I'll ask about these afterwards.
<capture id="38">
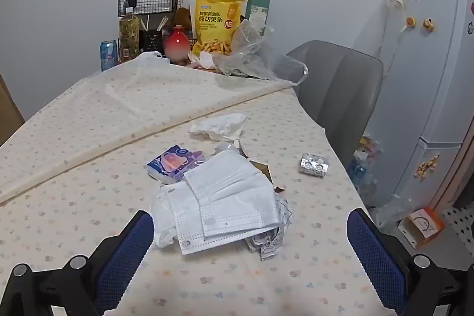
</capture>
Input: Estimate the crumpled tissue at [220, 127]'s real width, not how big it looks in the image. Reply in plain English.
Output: Maybe 4.3 cm.
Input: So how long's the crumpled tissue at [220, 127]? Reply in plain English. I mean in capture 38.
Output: Estimated 9.0 cm.
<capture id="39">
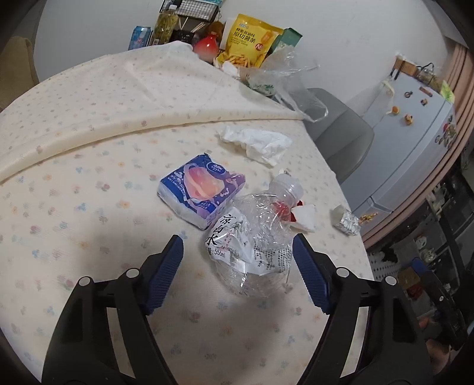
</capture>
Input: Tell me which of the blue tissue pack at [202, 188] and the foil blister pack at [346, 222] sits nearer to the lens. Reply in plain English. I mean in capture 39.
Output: Closer: the blue tissue pack
